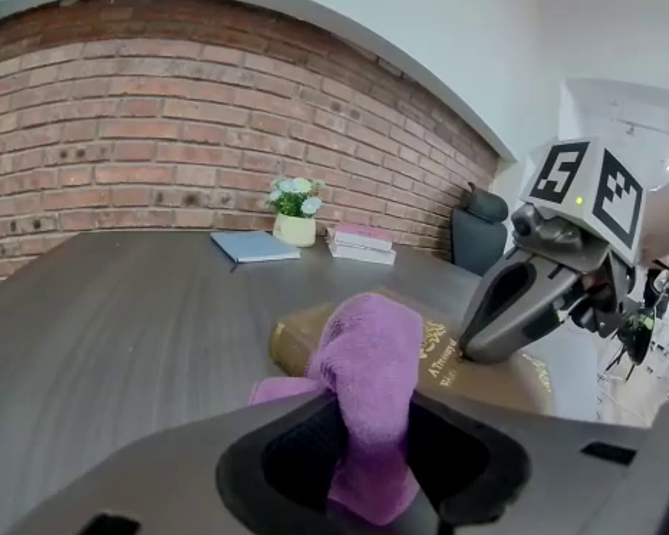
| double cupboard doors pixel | not in view |
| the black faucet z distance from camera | no black faucet visible |
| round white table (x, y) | round white table not visible |
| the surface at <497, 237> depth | 101.6 cm |
